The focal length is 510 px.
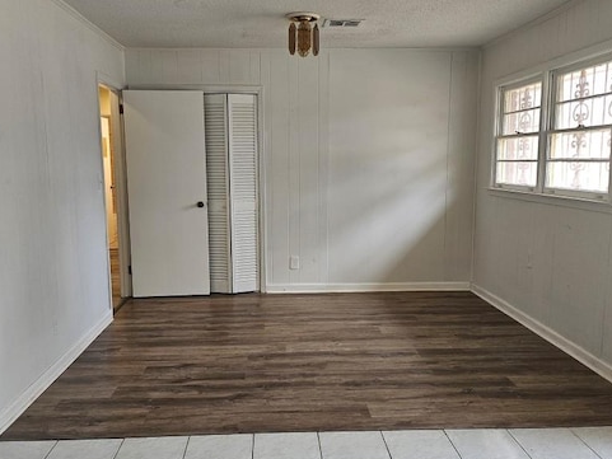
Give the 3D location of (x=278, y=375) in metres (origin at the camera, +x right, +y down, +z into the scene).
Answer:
(-0.17, 0.89, 3.08)

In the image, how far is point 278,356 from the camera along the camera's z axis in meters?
3.39

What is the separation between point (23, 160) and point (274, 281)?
2779 millimetres

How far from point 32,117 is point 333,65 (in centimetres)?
283

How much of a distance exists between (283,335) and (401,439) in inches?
61.9

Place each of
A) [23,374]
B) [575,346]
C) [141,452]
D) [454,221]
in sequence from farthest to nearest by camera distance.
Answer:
1. [454,221]
2. [575,346]
3. [23,374]
4. [141,452]

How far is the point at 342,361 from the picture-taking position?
3.31 m

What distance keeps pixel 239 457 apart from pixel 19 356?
1339mm

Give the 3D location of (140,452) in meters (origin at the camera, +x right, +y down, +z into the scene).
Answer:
(-0.74, 1.00, 2.27)

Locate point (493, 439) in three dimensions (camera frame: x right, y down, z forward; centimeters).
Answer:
(87, 98, 240)

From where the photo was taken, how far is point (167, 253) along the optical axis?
480 centimetres

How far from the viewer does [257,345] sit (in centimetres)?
361

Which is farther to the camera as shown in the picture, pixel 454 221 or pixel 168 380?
pixel 454 221

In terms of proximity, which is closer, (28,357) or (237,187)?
(28,357)

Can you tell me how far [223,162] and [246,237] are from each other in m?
0.75

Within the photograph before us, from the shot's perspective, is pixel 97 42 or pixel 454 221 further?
pixel 454 221

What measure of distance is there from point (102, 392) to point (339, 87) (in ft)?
11.0

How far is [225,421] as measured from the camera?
2.54m

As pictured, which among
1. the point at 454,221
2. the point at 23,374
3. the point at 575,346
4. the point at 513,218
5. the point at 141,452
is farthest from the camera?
the point at 454,221

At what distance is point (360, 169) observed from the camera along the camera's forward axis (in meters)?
4.98

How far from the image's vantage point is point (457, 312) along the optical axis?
4.42 meters

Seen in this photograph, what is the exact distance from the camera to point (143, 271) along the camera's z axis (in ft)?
15.7

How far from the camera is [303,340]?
3.71 m
